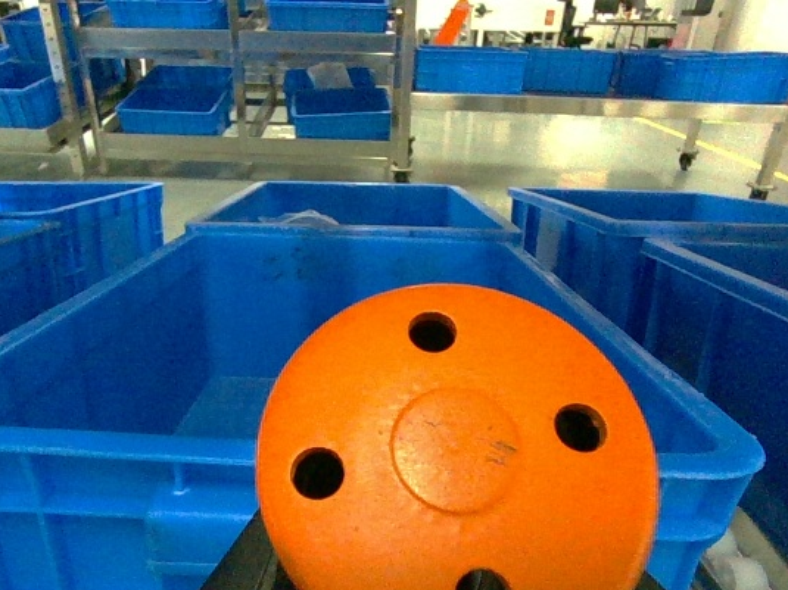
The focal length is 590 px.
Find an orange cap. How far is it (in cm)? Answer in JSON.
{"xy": [455, 478], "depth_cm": 6.2}
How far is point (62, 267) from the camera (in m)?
0.657
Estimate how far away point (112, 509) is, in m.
0.201
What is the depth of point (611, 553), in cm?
6.4
